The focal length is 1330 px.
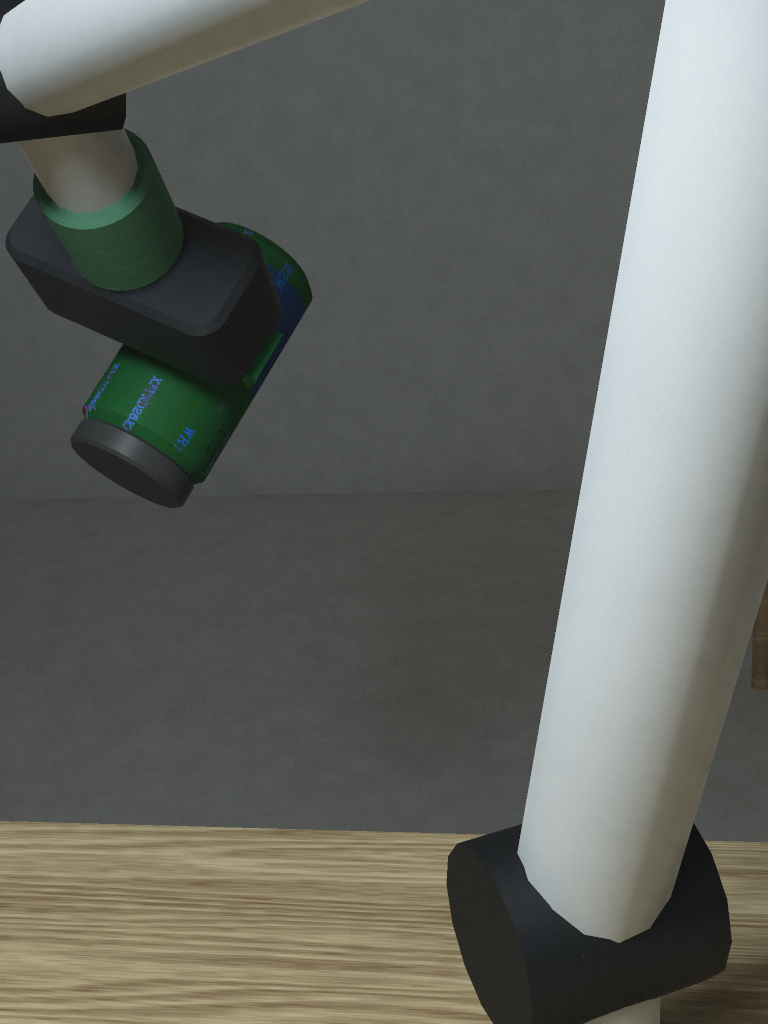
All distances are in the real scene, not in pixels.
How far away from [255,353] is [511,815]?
1476mm

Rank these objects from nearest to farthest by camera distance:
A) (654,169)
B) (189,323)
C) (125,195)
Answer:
(654,169) → (125,195) → (189,323)

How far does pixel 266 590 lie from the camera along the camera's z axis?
2.81 meters

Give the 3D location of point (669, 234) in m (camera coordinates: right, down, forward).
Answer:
(0.048, -0.047, 0.224)

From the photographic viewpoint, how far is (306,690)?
241.1 centimetres

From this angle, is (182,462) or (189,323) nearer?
(189,323)

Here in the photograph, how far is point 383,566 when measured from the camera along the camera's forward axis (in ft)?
9.45

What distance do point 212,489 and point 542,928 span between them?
3041mm

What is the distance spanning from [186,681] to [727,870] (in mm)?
1989

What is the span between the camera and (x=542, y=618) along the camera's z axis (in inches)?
102.42

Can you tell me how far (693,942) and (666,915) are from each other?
1.2cm

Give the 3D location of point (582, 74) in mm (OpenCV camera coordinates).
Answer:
(422, -931, 2838)

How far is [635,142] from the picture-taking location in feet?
9.44

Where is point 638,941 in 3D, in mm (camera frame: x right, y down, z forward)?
(66, 112, 347)

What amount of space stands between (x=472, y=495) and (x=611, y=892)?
2.90 metres

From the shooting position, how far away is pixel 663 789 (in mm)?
305

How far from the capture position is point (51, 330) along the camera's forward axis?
10.608 feet

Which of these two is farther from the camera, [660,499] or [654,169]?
[660,499]

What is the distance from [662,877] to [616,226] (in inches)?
108.41

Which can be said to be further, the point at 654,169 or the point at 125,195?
the point at 125,195

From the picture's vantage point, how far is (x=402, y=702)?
234.7cm

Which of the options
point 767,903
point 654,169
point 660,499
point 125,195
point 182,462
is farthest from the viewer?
point 182,462

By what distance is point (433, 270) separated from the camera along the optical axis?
304.7cm
